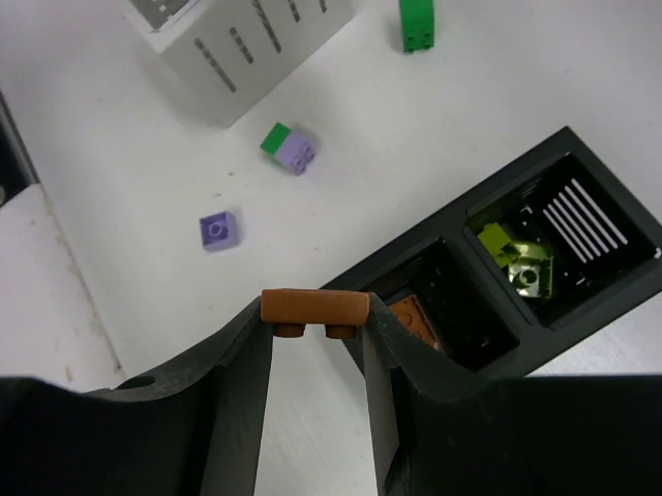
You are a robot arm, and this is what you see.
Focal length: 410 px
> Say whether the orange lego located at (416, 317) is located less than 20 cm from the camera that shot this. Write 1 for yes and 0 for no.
0
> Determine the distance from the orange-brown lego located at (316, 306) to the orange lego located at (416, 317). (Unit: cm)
23.3 cm.
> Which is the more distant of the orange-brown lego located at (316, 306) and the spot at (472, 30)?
The spot at (472, 30).
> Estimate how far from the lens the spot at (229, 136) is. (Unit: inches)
17.8 in.
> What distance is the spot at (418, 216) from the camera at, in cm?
38.7 cm.
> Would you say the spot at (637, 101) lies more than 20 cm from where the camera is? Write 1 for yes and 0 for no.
1
